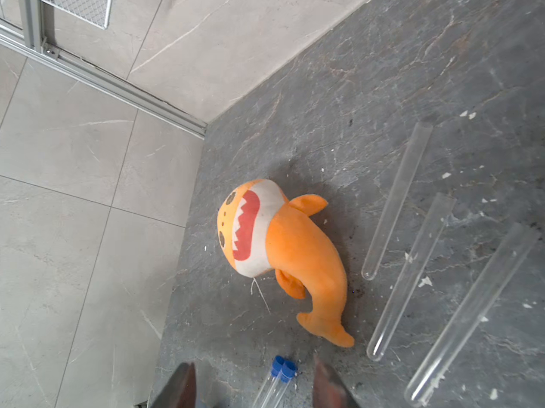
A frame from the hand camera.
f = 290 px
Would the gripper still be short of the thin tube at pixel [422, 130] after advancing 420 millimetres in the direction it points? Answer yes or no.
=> no
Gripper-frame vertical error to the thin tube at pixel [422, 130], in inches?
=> Go 1.1 inches up.
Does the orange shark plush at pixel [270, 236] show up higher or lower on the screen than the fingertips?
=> In the photo, the orange shark plush at pixel [270, 236] appears higher than the fingertips.
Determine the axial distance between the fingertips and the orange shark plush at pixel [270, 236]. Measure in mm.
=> Around 218 millimetres forward.
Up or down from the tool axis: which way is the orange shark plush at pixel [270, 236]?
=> Move down.
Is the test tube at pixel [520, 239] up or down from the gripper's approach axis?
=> It's down.
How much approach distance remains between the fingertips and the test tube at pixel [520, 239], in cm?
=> 11.3 centimetres from the fingertips.
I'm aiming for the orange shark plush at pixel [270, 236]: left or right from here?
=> Right, as far as I can tell.
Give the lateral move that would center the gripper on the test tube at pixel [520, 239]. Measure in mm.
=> Looks like 184 millimetres right.
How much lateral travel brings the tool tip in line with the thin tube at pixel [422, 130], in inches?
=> Just about 6.3 inches right.
